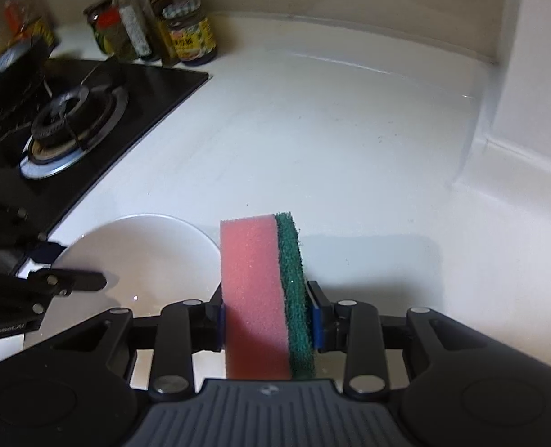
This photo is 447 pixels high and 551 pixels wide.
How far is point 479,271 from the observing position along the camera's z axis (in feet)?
0.77

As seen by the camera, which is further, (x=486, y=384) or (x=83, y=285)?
(x=83, y=285)

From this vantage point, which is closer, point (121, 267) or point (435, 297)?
point (121, 267)

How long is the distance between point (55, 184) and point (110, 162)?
9.1 cm

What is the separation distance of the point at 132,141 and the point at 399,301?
1.163 feet

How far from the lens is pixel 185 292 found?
0.693 feet

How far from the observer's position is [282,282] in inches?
4.38

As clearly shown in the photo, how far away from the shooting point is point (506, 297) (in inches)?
8.56

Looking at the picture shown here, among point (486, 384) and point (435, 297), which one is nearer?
point (486, 384)

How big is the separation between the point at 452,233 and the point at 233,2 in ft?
1.49

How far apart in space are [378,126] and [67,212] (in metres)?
0.37

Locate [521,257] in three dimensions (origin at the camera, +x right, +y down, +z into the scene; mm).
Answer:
(209, 32, 231)

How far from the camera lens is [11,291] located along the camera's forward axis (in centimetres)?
14.6

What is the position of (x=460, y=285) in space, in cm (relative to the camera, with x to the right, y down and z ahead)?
(14.4, 5.0, 23.2)

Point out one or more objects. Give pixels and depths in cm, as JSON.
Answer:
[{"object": "black gas hob", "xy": [67, 129], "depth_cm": 38.5}, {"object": "black pan", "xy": [4, 75], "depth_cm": 48.8}]

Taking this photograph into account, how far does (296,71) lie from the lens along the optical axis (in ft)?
1.38

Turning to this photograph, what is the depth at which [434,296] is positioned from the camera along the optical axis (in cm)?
23.2

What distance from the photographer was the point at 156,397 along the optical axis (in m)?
0.05
